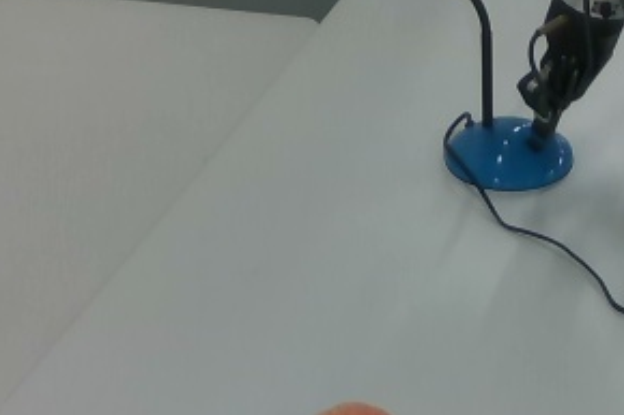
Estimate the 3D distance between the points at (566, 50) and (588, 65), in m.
0.055
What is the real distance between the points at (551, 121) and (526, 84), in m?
0.084
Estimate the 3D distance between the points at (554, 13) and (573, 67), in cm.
6.3
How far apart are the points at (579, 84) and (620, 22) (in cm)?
10.1
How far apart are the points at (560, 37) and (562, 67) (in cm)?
3.7
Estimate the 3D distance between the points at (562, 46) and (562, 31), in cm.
1.6
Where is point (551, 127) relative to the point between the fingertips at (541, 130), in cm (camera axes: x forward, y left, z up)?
-1.6, -0.9, 0.0
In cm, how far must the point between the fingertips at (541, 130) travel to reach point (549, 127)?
2.1
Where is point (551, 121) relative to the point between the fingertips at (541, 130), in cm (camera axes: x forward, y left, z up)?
-2.7, -0.7, 0.5
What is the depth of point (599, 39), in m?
1.243
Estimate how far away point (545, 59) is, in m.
1.279
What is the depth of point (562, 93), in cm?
131.3
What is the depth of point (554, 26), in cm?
125.4
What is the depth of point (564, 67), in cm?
128.3
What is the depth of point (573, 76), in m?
1.291
